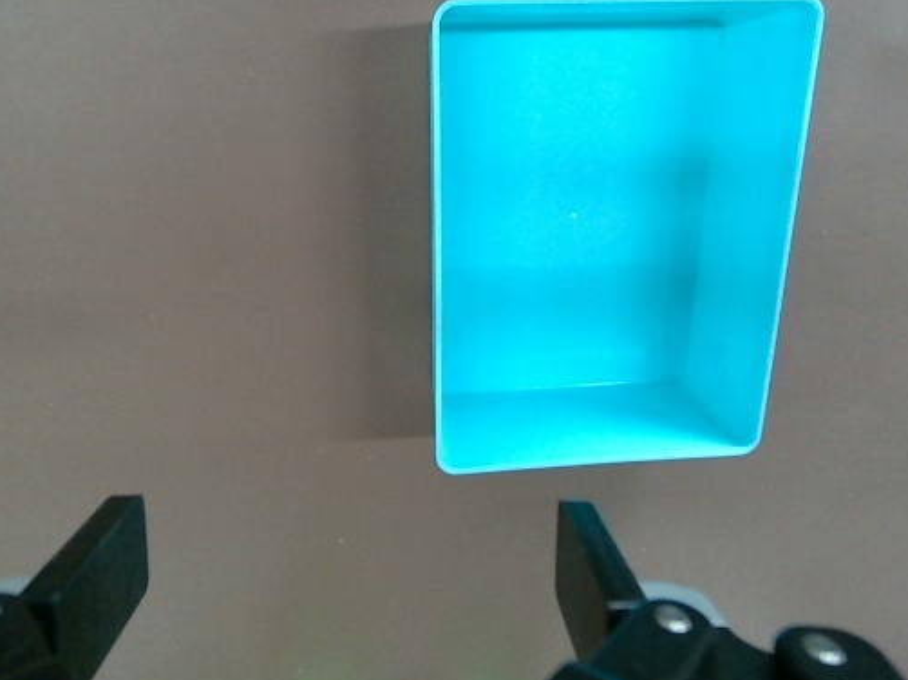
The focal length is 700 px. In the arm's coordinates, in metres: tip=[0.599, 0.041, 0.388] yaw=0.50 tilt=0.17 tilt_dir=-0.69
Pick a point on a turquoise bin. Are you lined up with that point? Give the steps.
Turquoise bin: at (619, 136)
Where the gripper would land: (352, 204)
Offset right in the picture ≈ 0.208 m
Offset up in the picture ≈ 0.048 m
Picture right, in the arm's axes = (cos(yaw), sin(yaw)) = (cos(0.50), sin(0.50)) = (0.878, 0.479)
Picture up, in the arm's axes = (-sin(yaw), cos(yaw)) = (-0.479, 0.878)
Move = offset right × picture right + offset up × picture up = 0.208 × (0.878, 0.479) + 0.048 × (-0.479, 0.878) = (0.160, 0.142) m
Goal = tip + move = (0.599, 0.041) + (0.160, 0.142) = (0.759, 0.183) m
Distance to move = √(0.160² + 0.142²) = 0.214 m
Lined up (within 0.02 m)? 0.214 ≥ 0.02, so no
